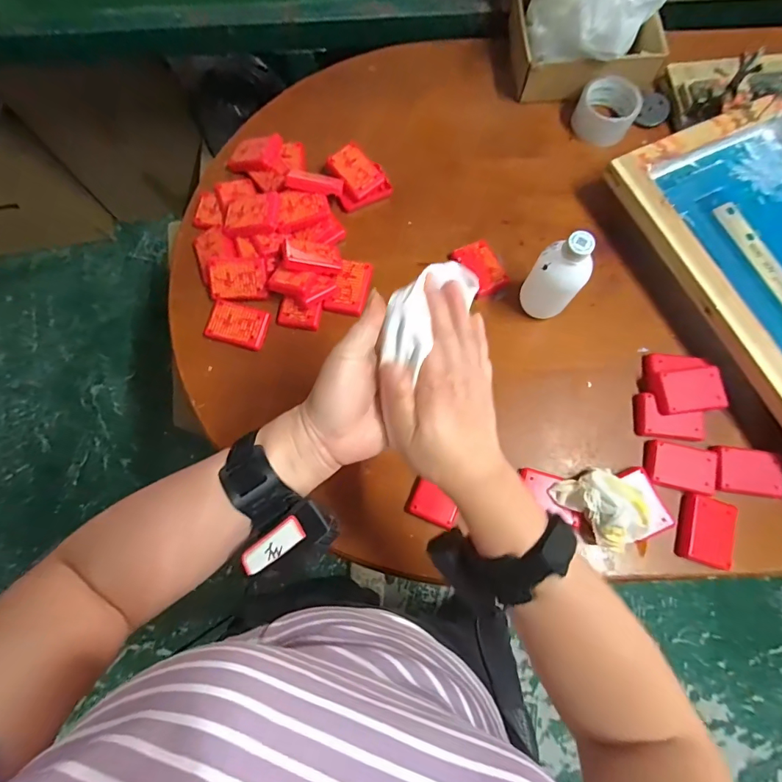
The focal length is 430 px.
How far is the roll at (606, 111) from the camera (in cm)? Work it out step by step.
Opposite edges: (623, 77), (589, 144)
Physical size ≈ 11.7 cm
Size in the image = sqrt((623 - 589)^2 + (144 - 77)^2) = 75 px
Depth = focal length * physical size / size in the image = 430 * 11.7 / 75 = 67.1 cm
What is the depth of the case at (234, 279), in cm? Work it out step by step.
Opposite edges: (208, 277), (267, 277)
Physical size ≈ 8.3 cm
Size in the image = 267 - 208 = 59 px
Depth = focal length * physical size / size in the image = 430 * 8.3 / 59 = 60.5 cm
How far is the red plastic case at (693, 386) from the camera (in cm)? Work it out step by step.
Opposite edges: (650, 392), (722, 380)
Physical size ≈ 9.4 cm
Size in the image = sqrt((722 - 650)^2 + (392 - 380)^2) = 73 px
Depth = focal length * physical size / size in the image = 430 * 9.4 / 73 = 55.4 cm
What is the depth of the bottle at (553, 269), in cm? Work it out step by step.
Opposite edges: (593, 235), (524, 313)
Physical size ≈ 13.1 cm
Size in the image = sqrt((593 - 524)^2 + (313 - 235)^2) = 104 px
Depth = focal length * physical size / size in the image = 430 * 13.1 / 104 = 54.2 cm
